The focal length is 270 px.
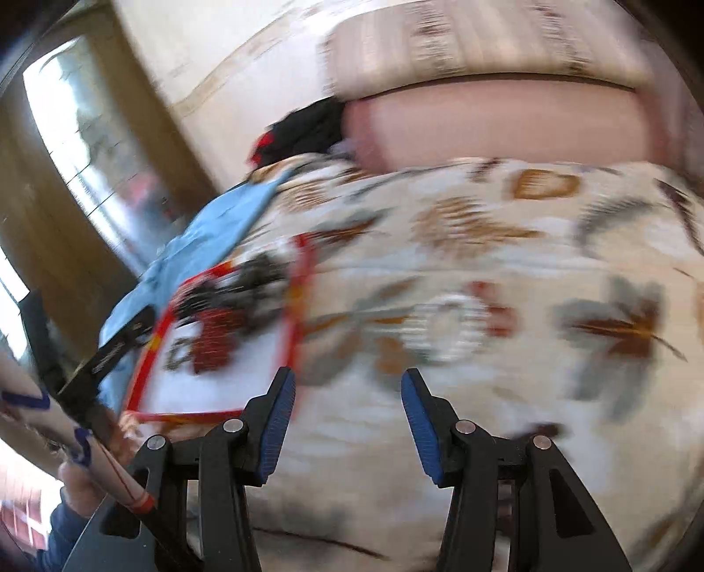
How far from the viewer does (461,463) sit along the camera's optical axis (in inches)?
2.48

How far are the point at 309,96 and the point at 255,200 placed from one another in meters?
0.49

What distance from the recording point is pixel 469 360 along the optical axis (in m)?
0.19

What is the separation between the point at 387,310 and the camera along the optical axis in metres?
0.26

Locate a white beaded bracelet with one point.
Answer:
(445, 328)

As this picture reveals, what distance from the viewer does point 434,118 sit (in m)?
0.44

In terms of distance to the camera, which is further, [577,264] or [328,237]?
[328,237]

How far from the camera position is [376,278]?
0.966 ft

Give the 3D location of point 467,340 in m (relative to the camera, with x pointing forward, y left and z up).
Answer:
(0.205, -0.099, -0.030)

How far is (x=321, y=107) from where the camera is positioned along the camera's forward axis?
65.5 centimetres

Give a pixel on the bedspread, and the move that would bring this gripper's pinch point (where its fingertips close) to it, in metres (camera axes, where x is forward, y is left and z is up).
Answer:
[506,229], offset (0.137, -0.183, 0.123)

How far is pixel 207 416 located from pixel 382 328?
0.18 m

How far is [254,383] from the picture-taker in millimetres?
246

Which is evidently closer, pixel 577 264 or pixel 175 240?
pixel 577 264

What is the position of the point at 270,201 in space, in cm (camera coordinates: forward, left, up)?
(60.7, 18.7, 24.8)

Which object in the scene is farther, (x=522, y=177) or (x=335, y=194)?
(x=335, y=194)

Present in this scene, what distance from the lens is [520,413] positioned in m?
0.15

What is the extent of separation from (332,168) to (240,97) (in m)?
0.69

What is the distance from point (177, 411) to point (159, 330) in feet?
0.56
